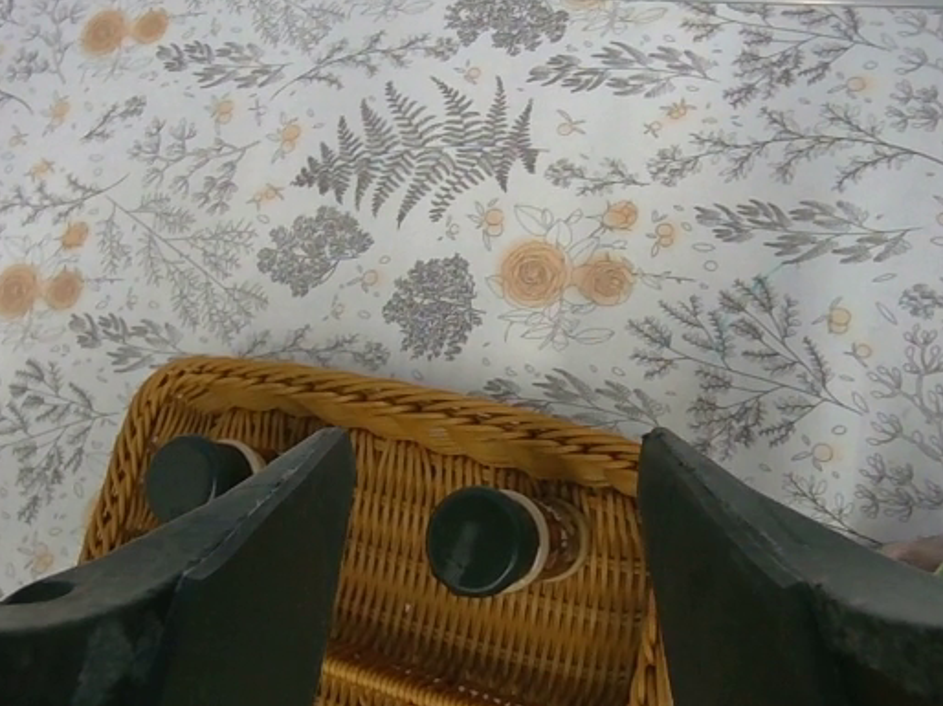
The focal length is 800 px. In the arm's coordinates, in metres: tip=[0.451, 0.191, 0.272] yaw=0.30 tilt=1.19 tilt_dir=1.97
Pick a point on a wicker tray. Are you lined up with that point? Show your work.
Wicker tray: pixel (259, 391)
Going straight down, the gripper lands at: (630, 536)
Gap right in the image: about -0.177 m
Gap up in the image: about 0.071 m
Image right, in the arm's axes = (cos(yaw), sin(yaw)) = (cos(0.30), sin(0.30)) = (0.955, 0.296)
Image up, in the arm's axes = (-sin(yaw), cos(yaw)) = (-0.296, 0.955)
Move = gap right * image right + gap up * image up = -0.177 * (0.955, 0.296) + 0.071 * (-0.296, 0.955) = (-0.190, 0.015) m
Goal = tip + move = (0.451, 0.191) + (-0.190, 0.015) = (0.261, 0.206) m
Distance to move = sqrt((-0.190)^2 + 0.015^2) = 0.191 m
Lined up (within 0.02 m)? 0.191 >= 0.02, so no
